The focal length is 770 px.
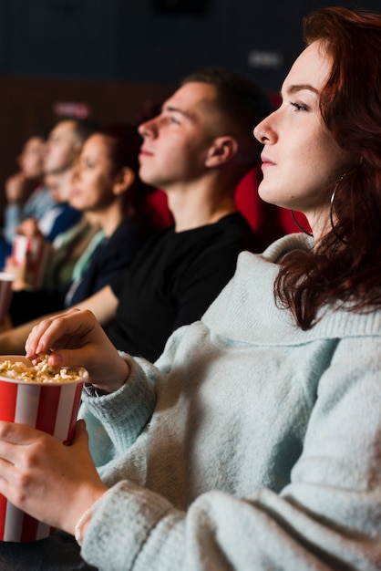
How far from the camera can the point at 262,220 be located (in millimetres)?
1690

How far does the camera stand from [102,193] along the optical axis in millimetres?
2445

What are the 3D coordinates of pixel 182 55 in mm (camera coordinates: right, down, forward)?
(-48, -1421, 4773)

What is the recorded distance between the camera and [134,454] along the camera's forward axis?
3.34 ft

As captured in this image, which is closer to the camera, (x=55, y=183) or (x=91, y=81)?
(x=55, y=183)

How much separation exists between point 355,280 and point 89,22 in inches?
176

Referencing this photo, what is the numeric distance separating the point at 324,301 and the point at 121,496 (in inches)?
11.8

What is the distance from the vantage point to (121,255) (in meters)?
2.16

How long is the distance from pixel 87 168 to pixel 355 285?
5.94 feet

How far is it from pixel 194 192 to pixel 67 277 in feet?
4.08

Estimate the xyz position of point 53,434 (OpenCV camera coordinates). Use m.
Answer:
(-0.16, 0.17, 0.88)

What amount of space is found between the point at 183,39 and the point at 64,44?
790mm

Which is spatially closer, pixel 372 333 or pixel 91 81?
pixel 372 333

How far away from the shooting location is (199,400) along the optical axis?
0.98 meters

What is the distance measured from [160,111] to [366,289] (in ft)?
4.44

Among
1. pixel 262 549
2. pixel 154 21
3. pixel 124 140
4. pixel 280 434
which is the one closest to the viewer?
pixel 262 549

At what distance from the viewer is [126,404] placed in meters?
1.04

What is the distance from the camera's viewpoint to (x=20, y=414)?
0.85 meters

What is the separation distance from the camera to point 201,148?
1.75 metres

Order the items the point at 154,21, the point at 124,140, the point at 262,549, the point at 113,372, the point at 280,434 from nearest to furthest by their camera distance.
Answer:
1. the point at 262,549
2. the point at 280,434
3. the point at 113,372
4. the point at 124,140
5. the point at 154,21

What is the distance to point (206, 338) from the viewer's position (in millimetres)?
1062

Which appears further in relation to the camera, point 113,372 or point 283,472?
point 113,372

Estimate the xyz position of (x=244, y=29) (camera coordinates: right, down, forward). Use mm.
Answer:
(327, -1542, 4660)
